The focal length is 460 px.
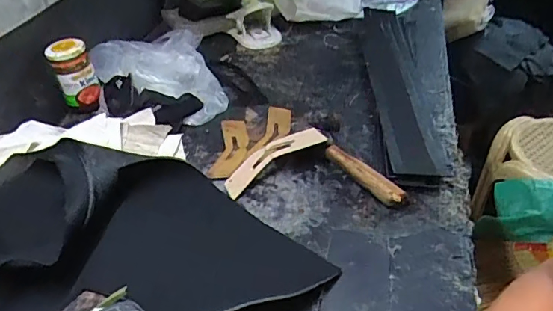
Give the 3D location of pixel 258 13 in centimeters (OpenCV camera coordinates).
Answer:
(-3.6, -27.7, 89.6)

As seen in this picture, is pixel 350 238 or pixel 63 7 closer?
pixel 350 238

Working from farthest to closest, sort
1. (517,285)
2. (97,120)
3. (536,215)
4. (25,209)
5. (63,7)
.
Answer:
1. (536,215)
2. (63,7)
3. (97,120)
4. (25,209)
5. (517,285)

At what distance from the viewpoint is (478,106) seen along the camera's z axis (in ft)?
4.175

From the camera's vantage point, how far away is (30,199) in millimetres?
507

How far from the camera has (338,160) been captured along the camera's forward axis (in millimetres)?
606

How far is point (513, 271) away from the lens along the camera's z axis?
3.366 ft

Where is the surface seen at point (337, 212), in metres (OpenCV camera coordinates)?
(0.073, 0.069, 0.553)

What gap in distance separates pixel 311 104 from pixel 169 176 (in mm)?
278

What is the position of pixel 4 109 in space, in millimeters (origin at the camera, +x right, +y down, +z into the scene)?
(-400, -68, 677)

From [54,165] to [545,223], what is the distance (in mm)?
954

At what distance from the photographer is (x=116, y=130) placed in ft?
2.213

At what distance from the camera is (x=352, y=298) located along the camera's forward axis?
0.461 meters

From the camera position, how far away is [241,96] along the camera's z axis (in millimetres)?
777

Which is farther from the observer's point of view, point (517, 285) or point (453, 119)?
point (453, 119)

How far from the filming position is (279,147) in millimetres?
610

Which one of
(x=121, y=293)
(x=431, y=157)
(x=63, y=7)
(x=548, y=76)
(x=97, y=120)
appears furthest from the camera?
(x=548, y=76)

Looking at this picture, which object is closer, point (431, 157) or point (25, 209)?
point (25, 209)

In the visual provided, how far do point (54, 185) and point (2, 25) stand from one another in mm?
313

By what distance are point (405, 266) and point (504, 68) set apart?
972 millimetres

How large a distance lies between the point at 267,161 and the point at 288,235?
0.380 ft

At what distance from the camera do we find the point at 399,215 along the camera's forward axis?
1.786 ft

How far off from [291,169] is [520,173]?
715mm
